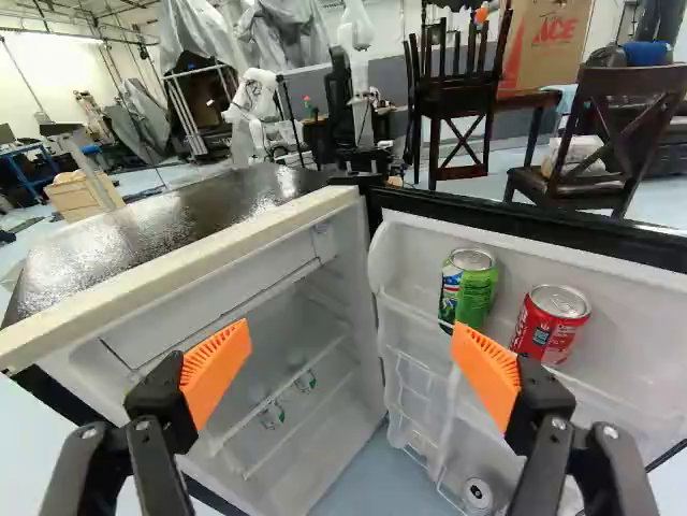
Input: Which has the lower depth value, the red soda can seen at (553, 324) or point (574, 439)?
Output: For the red soda can seen at (553, 324) versus point (574, 439), closer to the camera is point (574, 439).
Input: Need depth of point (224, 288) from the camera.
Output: Point (224, 288) appears at a camera distance of 387 millimetres.
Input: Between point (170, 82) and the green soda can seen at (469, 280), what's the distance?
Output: In the real scene, point (170, 82) and the green soda can seen at (469, 280) are separated by 5542 millimetres, point to point.
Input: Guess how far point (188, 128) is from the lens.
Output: Point (188, 128) lies at roughly 4590 millimetres from the camera.
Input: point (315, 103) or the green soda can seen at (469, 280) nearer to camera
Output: For point (315, 103) versus the green soda can seen at (469, 280), closer to the camera is the green soda can seen at (469, 280).
